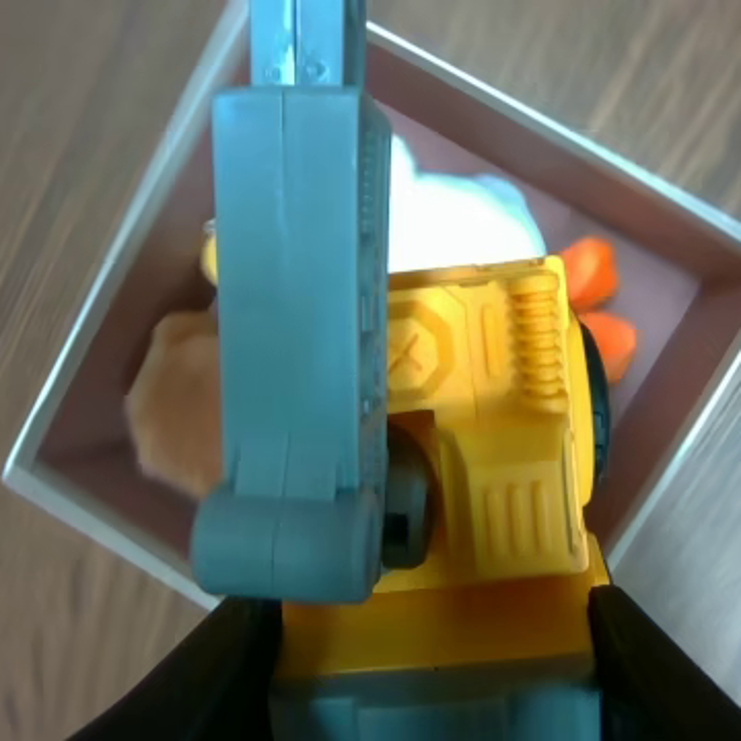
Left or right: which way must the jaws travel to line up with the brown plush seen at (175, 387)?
Left, no doubt.

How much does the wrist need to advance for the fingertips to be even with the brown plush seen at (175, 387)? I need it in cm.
The brown plush seen at (175, 387) is 13.2 centimetres ahead.

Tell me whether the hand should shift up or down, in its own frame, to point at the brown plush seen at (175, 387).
To aim directly at the brown plush seen at (175, 387), the end effector must shift, in its own frame, down.

